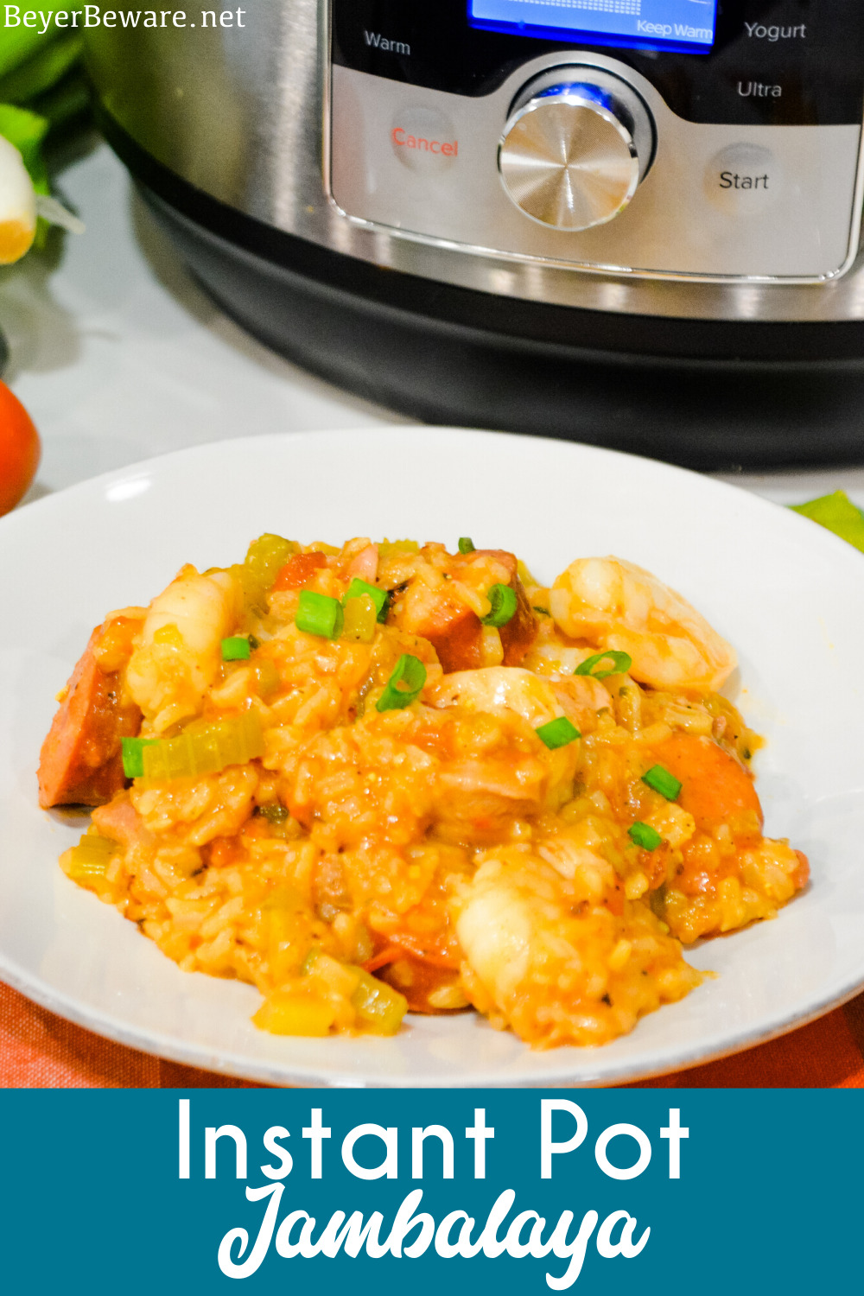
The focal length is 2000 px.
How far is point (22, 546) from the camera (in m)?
0.498
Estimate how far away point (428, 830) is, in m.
0.432
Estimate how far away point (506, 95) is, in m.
0.499
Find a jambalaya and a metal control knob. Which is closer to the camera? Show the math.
Jambalaya: pixel (417, 784), depth ≈ 42.3 cm
Metal control knob: pixel (575, 148), depth ≈ 49.2 cm
Comparison: 42.3 < 49.2
Answer: jambalaya
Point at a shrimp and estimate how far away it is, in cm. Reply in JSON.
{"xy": [562, 953], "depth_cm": 40.0}
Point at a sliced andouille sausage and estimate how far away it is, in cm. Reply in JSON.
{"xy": [88, 733], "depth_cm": 44.1}
